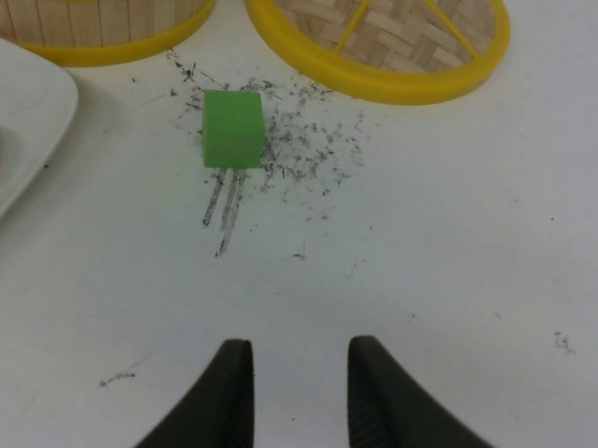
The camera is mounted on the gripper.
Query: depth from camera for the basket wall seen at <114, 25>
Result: 36.3 centimeters, roughly.
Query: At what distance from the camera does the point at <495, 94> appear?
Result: The camera is 44.9 centimeters from the point at <495, 94>.
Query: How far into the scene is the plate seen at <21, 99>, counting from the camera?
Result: I'd say 34.2 centimeters.
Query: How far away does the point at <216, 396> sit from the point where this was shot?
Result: The camera is 9.0 centimeters from the point at <216, 396>.
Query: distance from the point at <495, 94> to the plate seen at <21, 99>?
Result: I'd say 34.0 centimeters.
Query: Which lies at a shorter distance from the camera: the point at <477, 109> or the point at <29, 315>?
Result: That's the point at <29, 315>.
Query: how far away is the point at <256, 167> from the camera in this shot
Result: The point at <256, 167> sits about 36.2 centimeters away.
